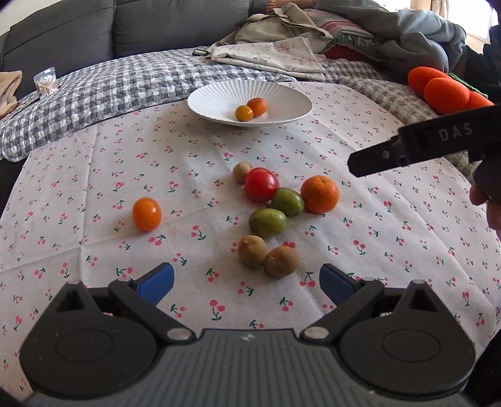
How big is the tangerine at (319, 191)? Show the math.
Real span ~ 4.0 cm
Edge pixels: (314, 176), (327, 211)
Span in the image = sqrt((327 - 314)**2 + (211 - 176)**2) = 37 px
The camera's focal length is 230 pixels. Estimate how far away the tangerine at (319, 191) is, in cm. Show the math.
Distance from the camera = focal length * real span / span in the image = 230 * 4.0 / 37 = 24.9 cm
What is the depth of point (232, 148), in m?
0.326
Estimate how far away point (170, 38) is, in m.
0.690
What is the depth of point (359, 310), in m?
0.070
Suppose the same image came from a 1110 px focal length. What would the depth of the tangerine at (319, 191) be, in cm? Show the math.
Distance from the camera = focal length * real span / span in the image = 1110 * 4.0 / 37 = 120.0 cm
